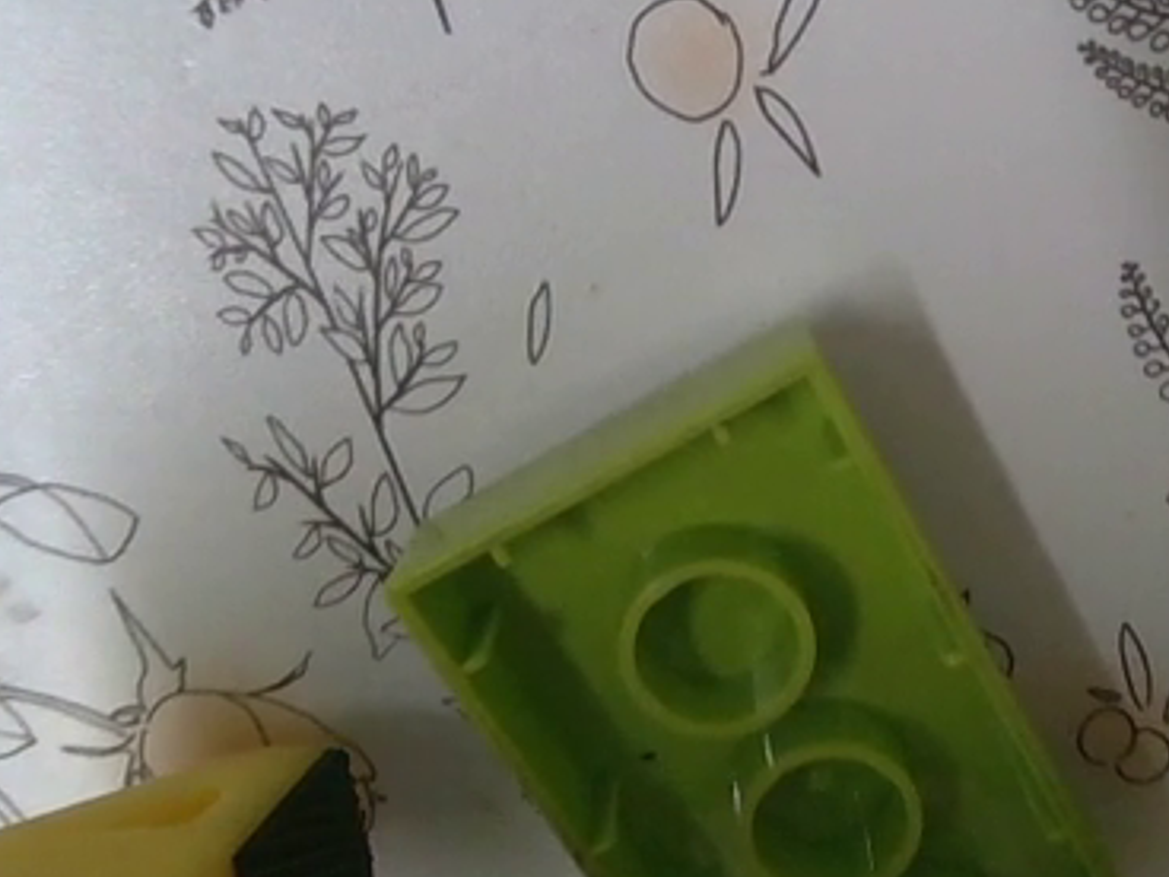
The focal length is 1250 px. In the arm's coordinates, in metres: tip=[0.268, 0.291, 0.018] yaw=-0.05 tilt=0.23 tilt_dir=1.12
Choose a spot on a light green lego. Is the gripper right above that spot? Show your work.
Light green lego: pixel (814, 786)
Where the gripper would land: (790, 798)
Offset right in the image ≈ 0.002 m
Offset up in the image ≈ 0.003 m
Image right, in the arm's axes = (cos(yaw), sin(yaw)) = (cos(-0.05), sin(-0.05)) = (0.999, -0.050)
Image up, in the arm's axes = (-sin(yaw), cos(yaw)) = (0.050, 0.999)
Move = offset right × image right + offset up × image up = 0.002 × (0.999, -0.050) + 0.003 × (0.050, 0.999) = (0.002, 0.003) m
Goal = tip + move = (0.268, 0.291) + (0.002, 0.003) = (0.270, 0.294) m
Distance to move = √(0.002² + 0.003²) = 0.004 m
Lined up (within 0.02 m)? 0.004 < 0.02, so yes
